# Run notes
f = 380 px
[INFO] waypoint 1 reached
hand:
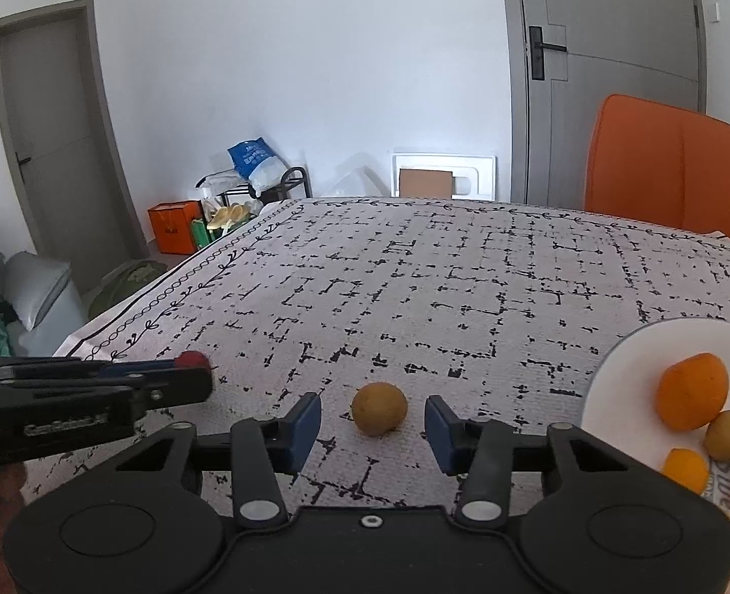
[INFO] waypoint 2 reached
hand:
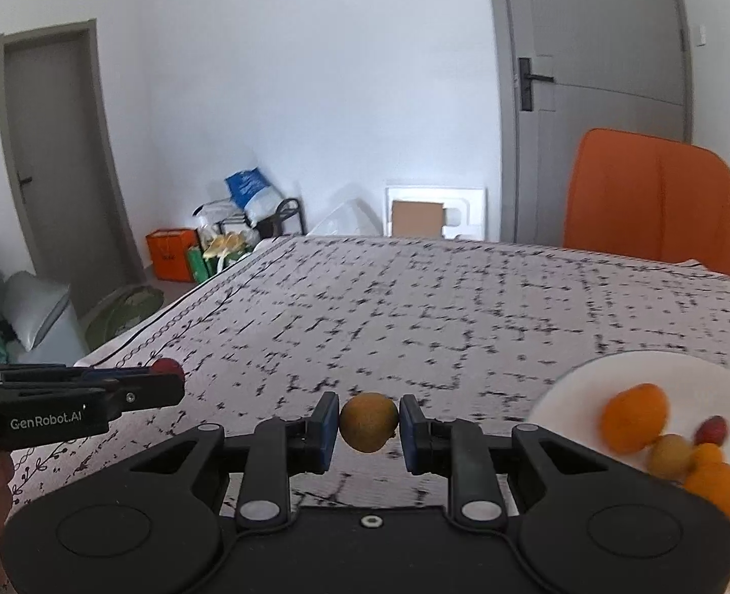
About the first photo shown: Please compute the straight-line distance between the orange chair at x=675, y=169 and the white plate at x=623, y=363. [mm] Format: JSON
{"answer_mm": 628}
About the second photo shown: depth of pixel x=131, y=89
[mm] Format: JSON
{"answer_mm": 1872}
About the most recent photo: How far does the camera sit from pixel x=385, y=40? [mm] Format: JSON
{"answer_mm": 1385}
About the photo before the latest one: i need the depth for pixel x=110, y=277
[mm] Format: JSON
{"answer_mm": 2241}
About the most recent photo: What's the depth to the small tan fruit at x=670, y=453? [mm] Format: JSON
{"answer_mm": 135}
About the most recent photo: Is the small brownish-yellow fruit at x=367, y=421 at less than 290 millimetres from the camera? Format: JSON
{"answer": true}
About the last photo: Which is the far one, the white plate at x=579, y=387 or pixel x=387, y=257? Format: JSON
{"answer": "pixel x=387, y=257"}
